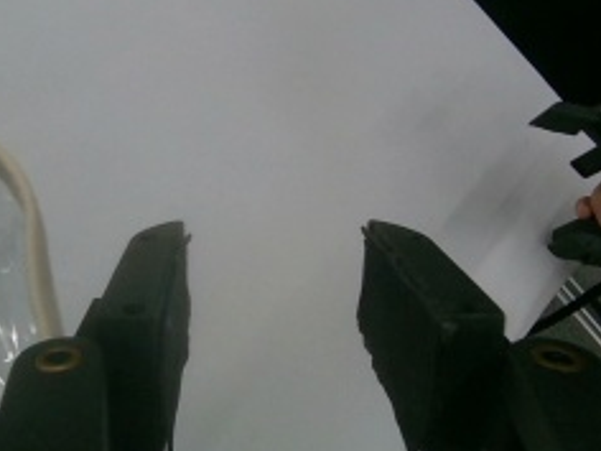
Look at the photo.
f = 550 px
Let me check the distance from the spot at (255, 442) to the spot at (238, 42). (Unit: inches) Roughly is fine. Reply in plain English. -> distance from the spot at (255, 442) to the spot at (238, 42) is roughly 12 inches
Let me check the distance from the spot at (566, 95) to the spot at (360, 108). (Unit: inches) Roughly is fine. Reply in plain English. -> distance from the spot at (566, 95) to the spot at (360, 108) is roughly 12 inches
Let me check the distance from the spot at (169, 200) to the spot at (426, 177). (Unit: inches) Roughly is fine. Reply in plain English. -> distance from the spot at (169, 200) to the spot at (426, 177) is roughly 9 inches
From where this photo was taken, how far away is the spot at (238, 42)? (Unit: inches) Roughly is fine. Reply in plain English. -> The spot at (238, 42) has a depth from the camera of 17 inches.
